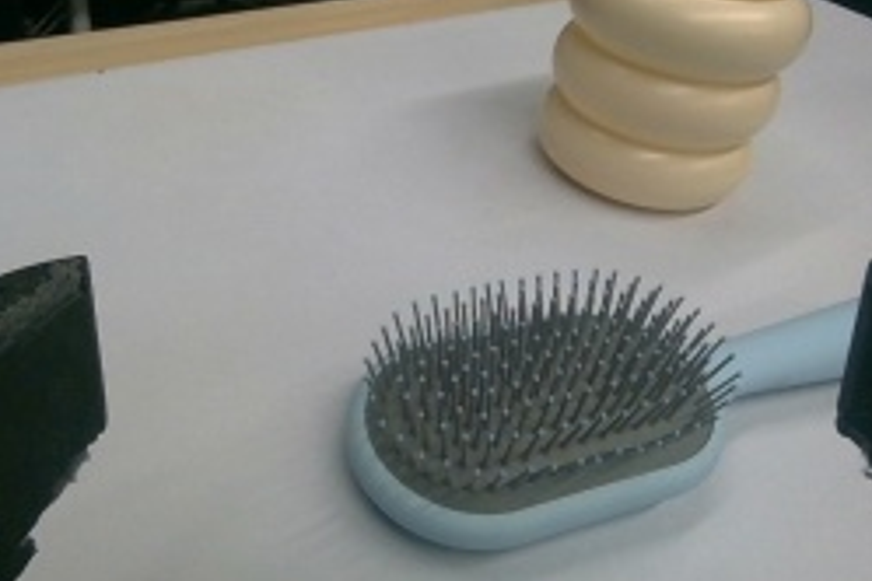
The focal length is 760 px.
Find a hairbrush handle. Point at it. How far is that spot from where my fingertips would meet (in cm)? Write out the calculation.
Where the fingertips would meet: at (467, 285), depth ≈ 11.4 cm
Hairbrush handle: at (793, 351), depth ≈ 26.0 cm
Forward = object depth − fingertip depth = 26.0 − 11.4 = 14.6 cm
Right of the fingertips ≈ 12.4 cm
Down from the fingertips ≈ 3.3 cm
Straight-line distance = √(forward² + right² + down²) = √(14.6² + 12.4² + 3.3²) = 19.4 cm
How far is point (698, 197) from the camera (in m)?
0.343
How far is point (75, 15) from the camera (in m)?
1.577
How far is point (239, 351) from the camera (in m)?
0.254
